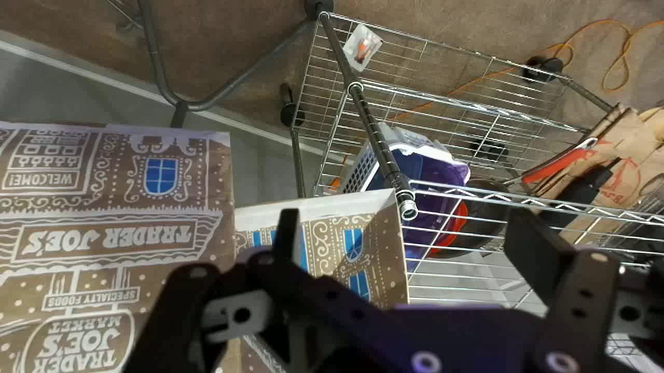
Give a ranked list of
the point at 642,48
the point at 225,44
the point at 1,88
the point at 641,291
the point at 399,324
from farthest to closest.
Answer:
the point at 642,48 → the point at 225,44 → the point at 1,88 → the point at 641,291 → the point at 399,324

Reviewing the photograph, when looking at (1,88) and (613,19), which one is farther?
(613,19)

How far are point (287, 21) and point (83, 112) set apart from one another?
56.5 centimetres

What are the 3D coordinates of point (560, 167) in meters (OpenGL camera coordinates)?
(0.472, 0.043, -0.794)

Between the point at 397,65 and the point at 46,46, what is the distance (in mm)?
974

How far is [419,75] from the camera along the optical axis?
47.62 inches

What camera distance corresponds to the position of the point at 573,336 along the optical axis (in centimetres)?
7.7

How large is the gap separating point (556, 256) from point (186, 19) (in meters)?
1.10

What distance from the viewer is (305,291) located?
0.09m

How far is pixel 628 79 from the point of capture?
134.7 cm

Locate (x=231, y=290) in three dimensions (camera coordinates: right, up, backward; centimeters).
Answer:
(-3.0, -3.0, -11.1)

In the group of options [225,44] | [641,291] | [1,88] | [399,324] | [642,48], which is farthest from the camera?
[642,48]

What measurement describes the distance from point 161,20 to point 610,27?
4.457 feet

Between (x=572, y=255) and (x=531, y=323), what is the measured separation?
47 mm

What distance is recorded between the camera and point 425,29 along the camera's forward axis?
3.713 feet

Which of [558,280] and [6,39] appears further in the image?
[6,39]

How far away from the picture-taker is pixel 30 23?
974 mm

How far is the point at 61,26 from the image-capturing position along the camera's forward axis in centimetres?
98.7

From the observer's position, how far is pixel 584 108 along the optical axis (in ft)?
4.56

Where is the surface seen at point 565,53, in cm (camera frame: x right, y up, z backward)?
(75.8, 44.2, -124.7)

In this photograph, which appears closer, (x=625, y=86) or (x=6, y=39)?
(x=6, y=39)

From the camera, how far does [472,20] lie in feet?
3.73

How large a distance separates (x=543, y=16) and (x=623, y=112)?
22.77 inches
